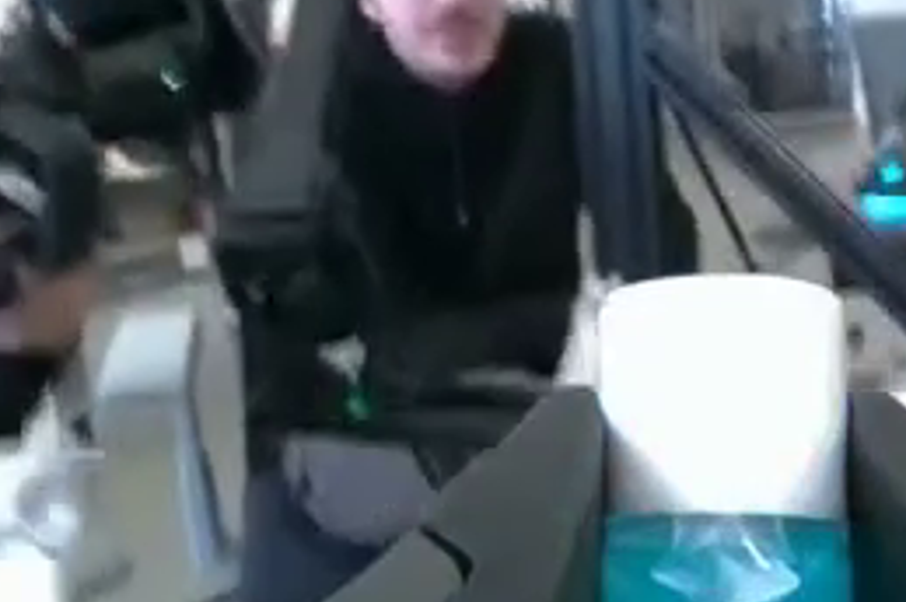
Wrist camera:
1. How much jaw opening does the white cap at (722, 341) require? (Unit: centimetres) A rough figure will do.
2 cm
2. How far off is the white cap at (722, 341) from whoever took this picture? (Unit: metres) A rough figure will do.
0.09 m
